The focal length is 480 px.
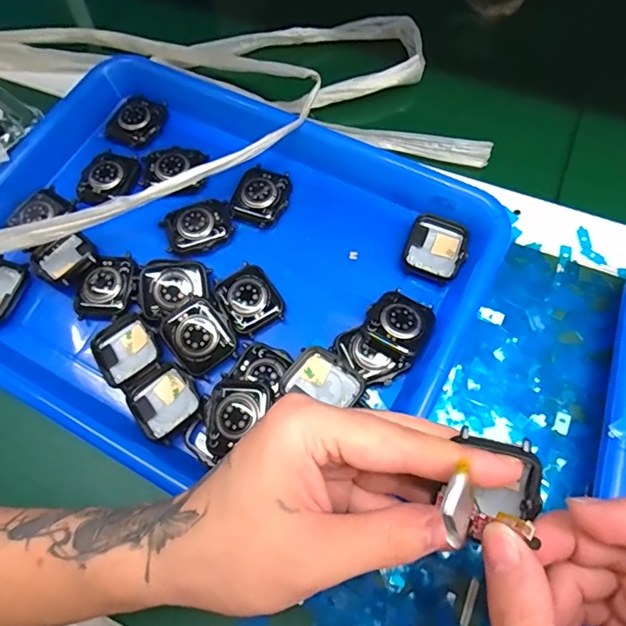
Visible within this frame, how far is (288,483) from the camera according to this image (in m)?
0.173

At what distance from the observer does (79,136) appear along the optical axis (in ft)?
1.194

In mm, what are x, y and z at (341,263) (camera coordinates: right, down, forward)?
(19, -34, 324)

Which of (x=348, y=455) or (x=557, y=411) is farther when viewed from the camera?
(x=557, y=411)

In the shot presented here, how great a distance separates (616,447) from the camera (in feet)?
0.801

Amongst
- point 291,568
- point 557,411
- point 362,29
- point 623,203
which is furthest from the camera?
point 623,203

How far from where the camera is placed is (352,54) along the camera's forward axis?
41.4 cm

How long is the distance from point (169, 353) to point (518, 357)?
0.215 m

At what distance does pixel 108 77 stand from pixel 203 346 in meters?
0.233

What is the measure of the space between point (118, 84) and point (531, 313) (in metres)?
0.349

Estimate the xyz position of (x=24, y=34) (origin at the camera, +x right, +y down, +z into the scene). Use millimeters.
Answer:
(-244, -235, 404)

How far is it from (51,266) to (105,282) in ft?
0.169

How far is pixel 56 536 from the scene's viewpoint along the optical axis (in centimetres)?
20.0

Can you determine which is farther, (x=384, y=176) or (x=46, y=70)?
(x=46, y=70)

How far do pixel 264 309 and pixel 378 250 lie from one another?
8.7 centimetres

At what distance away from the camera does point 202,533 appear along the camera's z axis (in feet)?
0.581

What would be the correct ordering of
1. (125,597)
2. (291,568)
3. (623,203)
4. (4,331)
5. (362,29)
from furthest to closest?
(623,203), (362,29), (4,331), (125,597), (291,568)

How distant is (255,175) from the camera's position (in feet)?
1.124

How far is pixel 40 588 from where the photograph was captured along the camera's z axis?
19.8 centimetres

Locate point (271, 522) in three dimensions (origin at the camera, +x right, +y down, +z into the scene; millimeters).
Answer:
(-15, 75, 171)

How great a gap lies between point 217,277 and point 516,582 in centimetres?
23.2

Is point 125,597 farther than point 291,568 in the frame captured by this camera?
Yes

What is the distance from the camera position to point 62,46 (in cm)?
41.4
